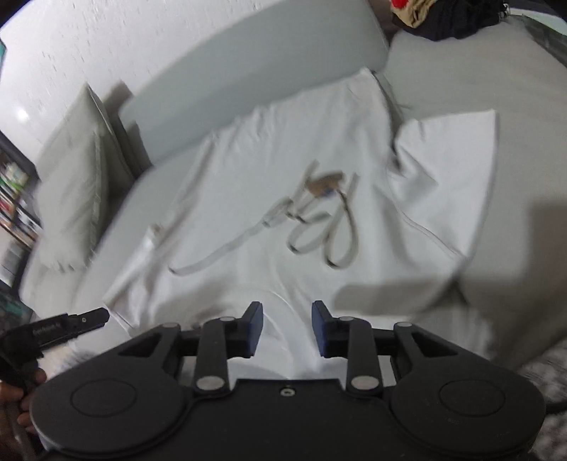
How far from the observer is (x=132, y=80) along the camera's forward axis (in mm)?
729

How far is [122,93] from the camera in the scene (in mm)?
773

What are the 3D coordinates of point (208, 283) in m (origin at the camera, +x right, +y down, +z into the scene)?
(-0.113, 0.056, 0.352)

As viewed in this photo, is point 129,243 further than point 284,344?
Yes

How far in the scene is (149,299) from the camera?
1.244ft

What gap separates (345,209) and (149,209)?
0.53 metres

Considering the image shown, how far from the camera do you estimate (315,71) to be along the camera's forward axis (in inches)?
20.51

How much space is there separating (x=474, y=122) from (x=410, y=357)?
277 mm

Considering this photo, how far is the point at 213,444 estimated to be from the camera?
0.04 meters

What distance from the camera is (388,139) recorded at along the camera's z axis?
36.4 centimetres

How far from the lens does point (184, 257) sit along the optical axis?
1.357 feet

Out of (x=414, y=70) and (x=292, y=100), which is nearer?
(x=414, y=70)

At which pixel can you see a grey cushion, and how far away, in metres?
(71, 198), 0.676 metres

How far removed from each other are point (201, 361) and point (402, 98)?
0.48 meters

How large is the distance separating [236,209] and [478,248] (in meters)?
0.35

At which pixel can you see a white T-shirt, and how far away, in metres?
(283,198), 0.388 metres

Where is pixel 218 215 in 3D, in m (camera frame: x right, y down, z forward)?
(-0.123, -0.048, 0.439)

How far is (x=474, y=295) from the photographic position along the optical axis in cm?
17.6

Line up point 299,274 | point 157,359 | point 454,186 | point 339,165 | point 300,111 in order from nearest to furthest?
1. point 157,359
2. point 454,186
3. point 299,274
4. point 339,165
5. point 300,111

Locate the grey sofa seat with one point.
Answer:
(496, 71)
